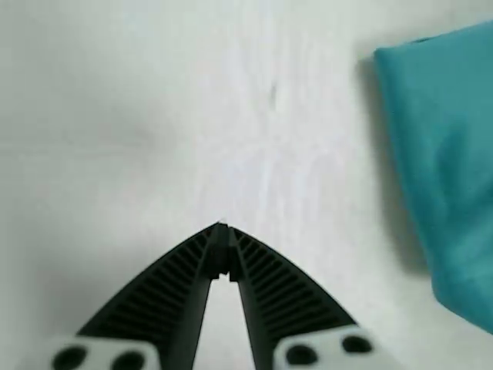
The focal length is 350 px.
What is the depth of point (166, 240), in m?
0.199
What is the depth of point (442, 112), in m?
0.163
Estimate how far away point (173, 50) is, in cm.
17.0
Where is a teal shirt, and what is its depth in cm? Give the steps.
Location: (435, 80)
Endpoints: (433, 38), (433, 286)
Size in pixels = 286 - 38 = 248 px
True size ≈ 12.4 cm
Depth = focal length × true size / size in pixels = 350 × 12.4 / 248 = 17.5 cm
